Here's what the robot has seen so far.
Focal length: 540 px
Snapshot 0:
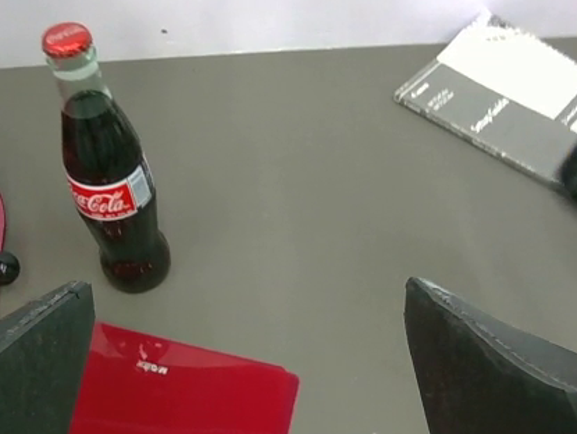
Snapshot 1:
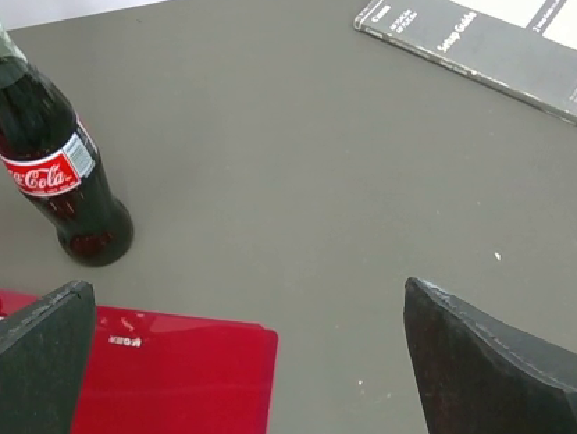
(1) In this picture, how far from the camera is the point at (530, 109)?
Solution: 0.534 m
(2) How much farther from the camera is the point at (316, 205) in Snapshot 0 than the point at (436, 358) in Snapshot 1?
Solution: 0.417 m
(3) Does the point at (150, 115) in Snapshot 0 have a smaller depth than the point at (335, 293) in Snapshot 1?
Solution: no
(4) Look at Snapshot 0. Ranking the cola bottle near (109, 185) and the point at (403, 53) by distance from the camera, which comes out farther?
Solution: the point at (403, 53)
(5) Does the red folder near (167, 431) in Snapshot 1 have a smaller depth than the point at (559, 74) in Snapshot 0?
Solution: yes
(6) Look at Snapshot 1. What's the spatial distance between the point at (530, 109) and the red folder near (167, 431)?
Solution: 0.434 m
